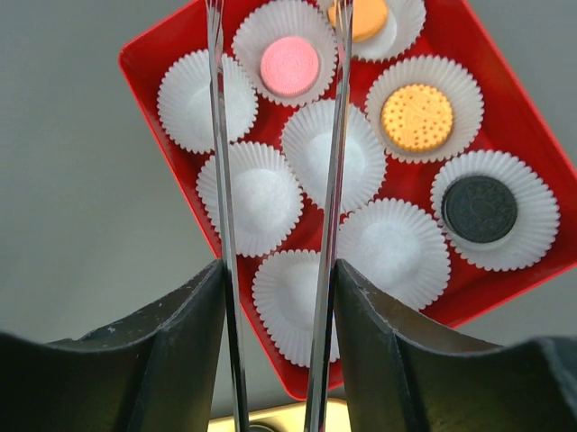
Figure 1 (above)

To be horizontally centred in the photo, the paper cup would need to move right.
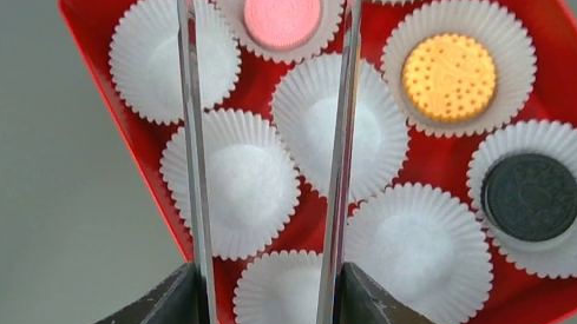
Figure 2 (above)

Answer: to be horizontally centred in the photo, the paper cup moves right.
